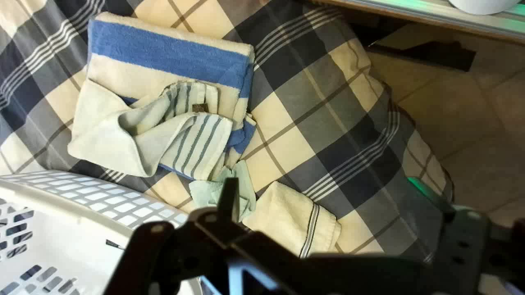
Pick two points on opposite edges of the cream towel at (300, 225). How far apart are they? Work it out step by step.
Real size ≈ 19.8 cm
Edge pixels: (258, 200), (336, 246)
Size in the image = √((336 − 258)² + (246 − 200)²) = 91 px
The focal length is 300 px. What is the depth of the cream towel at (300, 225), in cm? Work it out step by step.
Distance from the camera = focal length × real size ÷ size in the image = 300 × 19.8 ÷ 91 = 65.3 cm
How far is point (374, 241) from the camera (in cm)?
65.8
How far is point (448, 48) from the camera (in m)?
1.12
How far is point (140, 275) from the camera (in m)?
0.09
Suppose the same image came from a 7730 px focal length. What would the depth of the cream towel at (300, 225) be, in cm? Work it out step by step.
Distance from the camera = focal length × real size ÷ size in the image = 7730 × 19.8 ÷ 91 = 1681.9 cm
